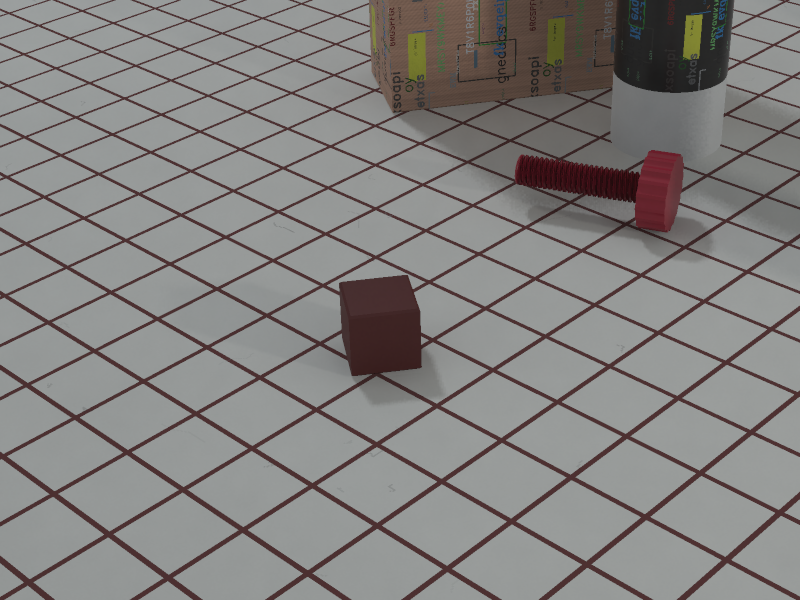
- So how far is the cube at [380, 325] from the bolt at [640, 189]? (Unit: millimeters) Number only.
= 165
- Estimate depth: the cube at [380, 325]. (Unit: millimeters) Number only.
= 625
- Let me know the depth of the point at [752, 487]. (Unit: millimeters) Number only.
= 567
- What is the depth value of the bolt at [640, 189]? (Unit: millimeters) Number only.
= 716
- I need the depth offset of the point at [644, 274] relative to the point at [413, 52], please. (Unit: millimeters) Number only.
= -143
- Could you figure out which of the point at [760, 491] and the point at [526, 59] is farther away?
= point at [526, 59]
